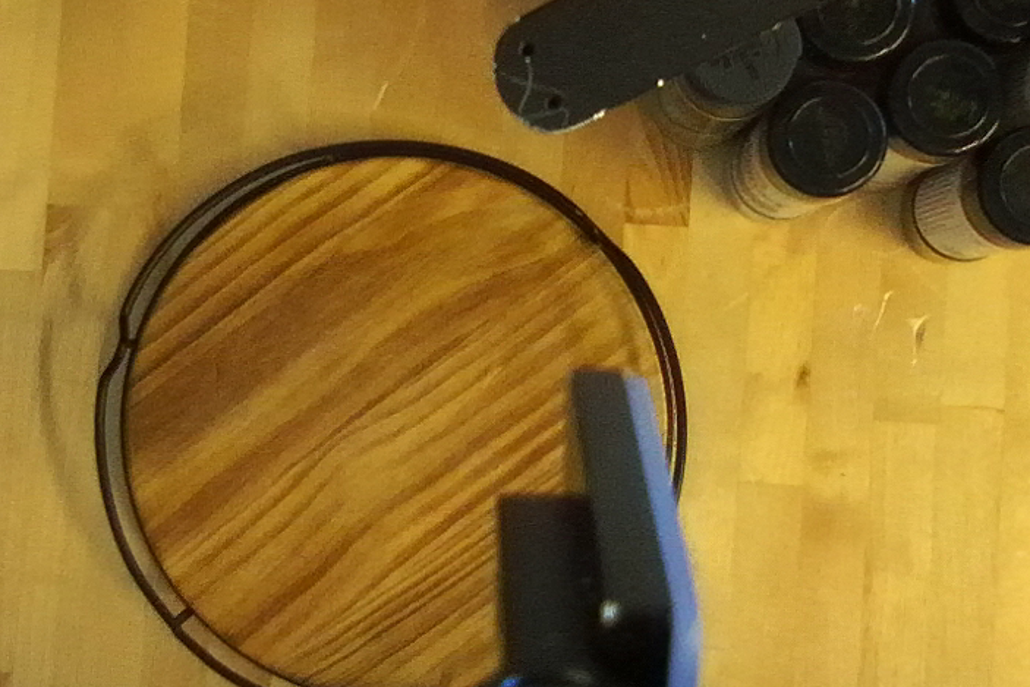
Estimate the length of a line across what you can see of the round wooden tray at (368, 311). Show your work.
Real span: about 24.5 cm
Opposite edges: (170, 625), (566, 199)
Span in the image = sqrt((566 - 170)^2 + (625 - 199)^2) = 582 px
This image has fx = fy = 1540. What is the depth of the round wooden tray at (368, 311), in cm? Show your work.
Distance from the camera = focal length * real span / span in the image = 1540 * 24.5 / 582 = 64.8 cm
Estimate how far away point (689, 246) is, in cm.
67.1
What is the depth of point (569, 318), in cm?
64.7
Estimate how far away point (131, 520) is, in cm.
65.5
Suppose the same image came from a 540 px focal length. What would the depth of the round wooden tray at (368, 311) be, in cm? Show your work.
Distance from the camera = focal length * real span / span in the image = 540 * 24.5 / 582 = 22.7 cm
